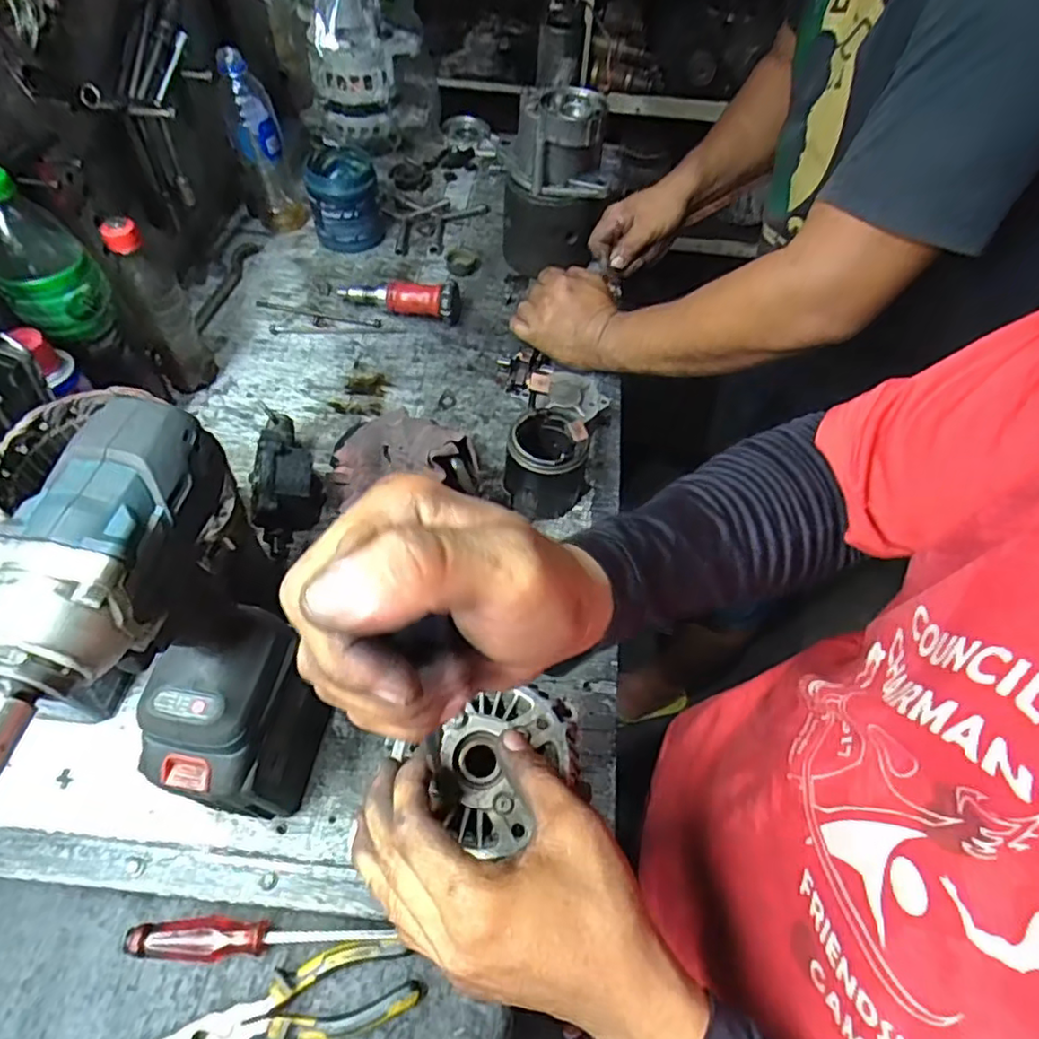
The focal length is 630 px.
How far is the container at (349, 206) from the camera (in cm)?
86.4
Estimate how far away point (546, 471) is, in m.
0.598
